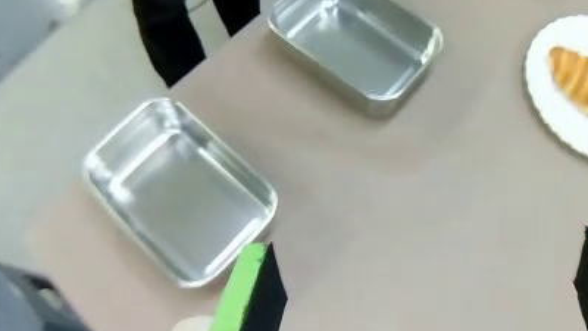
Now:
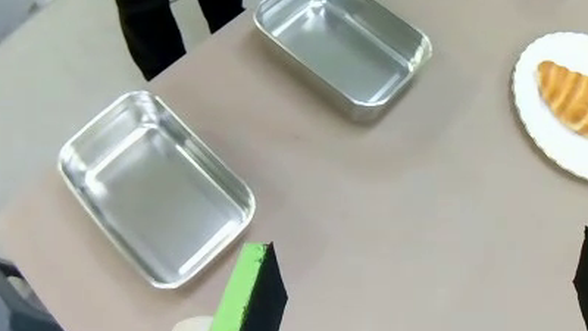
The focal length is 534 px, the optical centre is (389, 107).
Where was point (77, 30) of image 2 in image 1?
[97, 43]
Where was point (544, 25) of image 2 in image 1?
[554, 11]
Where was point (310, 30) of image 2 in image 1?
[324, 29]
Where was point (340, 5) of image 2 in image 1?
[351, 3]
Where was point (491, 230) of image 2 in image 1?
[510, 215]
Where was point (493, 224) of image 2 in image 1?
[511, 210]
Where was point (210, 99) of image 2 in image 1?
[230, 102]
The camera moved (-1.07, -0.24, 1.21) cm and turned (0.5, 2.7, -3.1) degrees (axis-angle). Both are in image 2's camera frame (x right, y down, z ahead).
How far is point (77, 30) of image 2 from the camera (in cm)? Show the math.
Match in image 1: (97, 43)
Lens distortion: too large to triangulate
Depth by eye ≈ 160.3 cm
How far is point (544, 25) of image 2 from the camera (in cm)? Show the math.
Match in image 1: (554, 11)
Lens distortion: too large to triangulate
Depth by eye ≈ 72.4 cm
